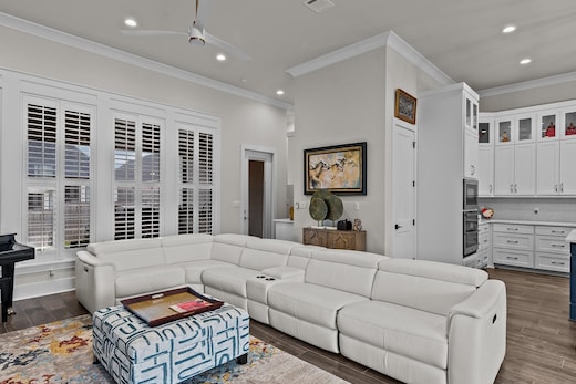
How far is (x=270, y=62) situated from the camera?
5.20 meters

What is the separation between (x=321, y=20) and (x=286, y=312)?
3.25 metres

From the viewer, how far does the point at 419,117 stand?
514 centimetres

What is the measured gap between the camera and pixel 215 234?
6107 mm

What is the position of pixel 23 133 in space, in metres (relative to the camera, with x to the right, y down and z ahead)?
(-3.23, -0.72, 4.09)

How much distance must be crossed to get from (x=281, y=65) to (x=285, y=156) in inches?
93.7

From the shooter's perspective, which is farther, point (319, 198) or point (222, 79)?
point (222, 79)

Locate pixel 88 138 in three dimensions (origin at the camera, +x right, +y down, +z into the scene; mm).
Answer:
(-2762, -734, 4637)

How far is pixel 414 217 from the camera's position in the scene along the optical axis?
5052 mm

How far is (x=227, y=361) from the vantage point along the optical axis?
2460 millimetres

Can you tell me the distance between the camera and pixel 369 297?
9.90ft

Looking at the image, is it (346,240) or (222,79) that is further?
(222,79)

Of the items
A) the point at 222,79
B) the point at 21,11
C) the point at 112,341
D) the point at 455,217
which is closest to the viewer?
the point at 112,341

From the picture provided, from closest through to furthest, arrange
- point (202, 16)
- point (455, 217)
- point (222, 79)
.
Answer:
point (202, 16)
point (455, 217)
point (222, 79)

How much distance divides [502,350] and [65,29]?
5676 mm

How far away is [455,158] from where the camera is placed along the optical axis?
479 centimetres

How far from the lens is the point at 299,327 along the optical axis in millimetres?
2961

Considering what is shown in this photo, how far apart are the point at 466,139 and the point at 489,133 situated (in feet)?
6.04

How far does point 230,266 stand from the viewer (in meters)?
4.32

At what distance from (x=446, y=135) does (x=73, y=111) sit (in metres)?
5.16

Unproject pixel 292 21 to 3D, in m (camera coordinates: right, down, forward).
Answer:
(0.06, -2.01, 3.99)

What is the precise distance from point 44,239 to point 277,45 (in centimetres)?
394
